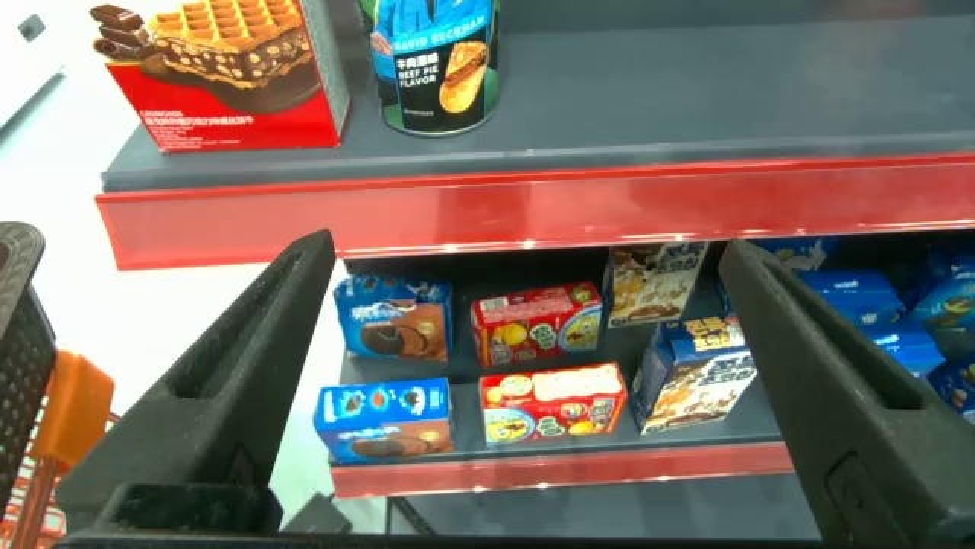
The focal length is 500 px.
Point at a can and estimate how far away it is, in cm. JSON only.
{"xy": [431, 35], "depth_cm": 22.8}
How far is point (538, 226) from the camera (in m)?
0.261
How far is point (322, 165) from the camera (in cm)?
25.3
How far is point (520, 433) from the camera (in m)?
0.532
